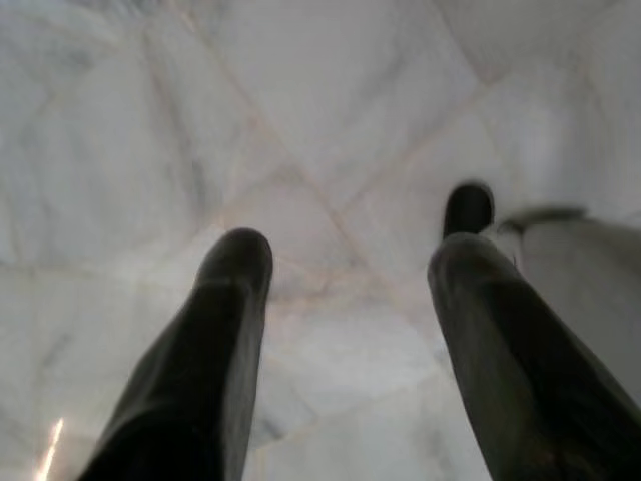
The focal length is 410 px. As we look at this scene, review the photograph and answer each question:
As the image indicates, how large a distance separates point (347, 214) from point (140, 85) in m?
0.39

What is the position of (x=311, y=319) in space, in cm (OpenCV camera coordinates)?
(-2.0, 13.3, 66.3)

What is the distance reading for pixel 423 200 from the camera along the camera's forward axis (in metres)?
0.62

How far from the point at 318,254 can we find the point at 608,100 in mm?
475

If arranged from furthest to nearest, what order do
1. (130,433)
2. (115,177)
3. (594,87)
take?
(115,177), (594,87), (130,433)

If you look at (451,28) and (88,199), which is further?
(88,199)

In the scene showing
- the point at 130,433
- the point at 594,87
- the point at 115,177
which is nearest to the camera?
the point at 130,433

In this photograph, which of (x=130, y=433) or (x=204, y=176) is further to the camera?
(x=204, y=176)

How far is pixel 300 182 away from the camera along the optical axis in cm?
63.3

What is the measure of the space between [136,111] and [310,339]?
0.46 m

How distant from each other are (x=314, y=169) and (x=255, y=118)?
121 millimetres

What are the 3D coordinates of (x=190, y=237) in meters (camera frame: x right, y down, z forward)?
(-0.220, 0.001, 0.669)

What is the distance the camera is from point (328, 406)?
2.262ft

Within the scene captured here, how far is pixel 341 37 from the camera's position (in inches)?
23.51

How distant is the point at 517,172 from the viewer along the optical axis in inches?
23.51

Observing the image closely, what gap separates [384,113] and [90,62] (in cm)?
47.5

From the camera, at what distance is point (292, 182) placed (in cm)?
63.5

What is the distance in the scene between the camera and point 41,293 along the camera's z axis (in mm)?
731

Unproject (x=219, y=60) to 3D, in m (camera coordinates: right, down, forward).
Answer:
(-0.160, -0.271, 0.621)

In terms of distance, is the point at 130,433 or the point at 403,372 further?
the point at 403,372

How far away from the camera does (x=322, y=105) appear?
61.4 centimetres

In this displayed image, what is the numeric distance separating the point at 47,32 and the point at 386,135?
1.857 feet

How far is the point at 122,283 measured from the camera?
699mm
